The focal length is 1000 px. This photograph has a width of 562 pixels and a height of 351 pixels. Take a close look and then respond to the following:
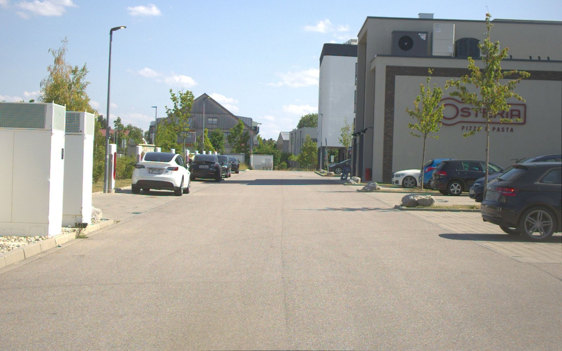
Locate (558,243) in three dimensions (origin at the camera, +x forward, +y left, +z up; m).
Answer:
(17.79, -4.95, -1.26)

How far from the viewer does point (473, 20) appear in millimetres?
57721

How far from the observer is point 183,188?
3803 cm

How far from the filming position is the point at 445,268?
1316cm

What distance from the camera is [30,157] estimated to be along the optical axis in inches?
657

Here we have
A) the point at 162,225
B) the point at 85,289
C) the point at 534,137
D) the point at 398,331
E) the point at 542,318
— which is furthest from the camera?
the point at 534,137

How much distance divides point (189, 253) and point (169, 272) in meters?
2.52

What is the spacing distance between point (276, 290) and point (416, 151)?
43702 mm

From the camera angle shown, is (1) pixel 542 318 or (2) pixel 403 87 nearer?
(1) pixel 542 318

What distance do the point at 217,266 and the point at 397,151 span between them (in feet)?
136

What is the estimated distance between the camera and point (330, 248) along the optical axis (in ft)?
53.2

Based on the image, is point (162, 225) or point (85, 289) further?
point (162, 225)

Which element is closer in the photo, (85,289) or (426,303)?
(426,303)

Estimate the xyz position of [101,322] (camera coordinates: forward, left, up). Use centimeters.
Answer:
(911, 162, -136)

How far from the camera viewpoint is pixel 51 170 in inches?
657

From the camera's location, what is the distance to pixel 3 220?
658 inches

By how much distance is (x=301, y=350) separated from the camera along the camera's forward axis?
794 cm

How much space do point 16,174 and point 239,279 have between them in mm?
6190

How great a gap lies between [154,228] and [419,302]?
36.5 feet

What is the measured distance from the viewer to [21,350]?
7.91 meters

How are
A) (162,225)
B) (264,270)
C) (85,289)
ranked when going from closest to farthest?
(85,289), (264,270), (162,225)

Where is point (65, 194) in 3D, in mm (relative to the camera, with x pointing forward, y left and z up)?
(17162, 3664, -392)

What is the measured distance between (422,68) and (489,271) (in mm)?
42209
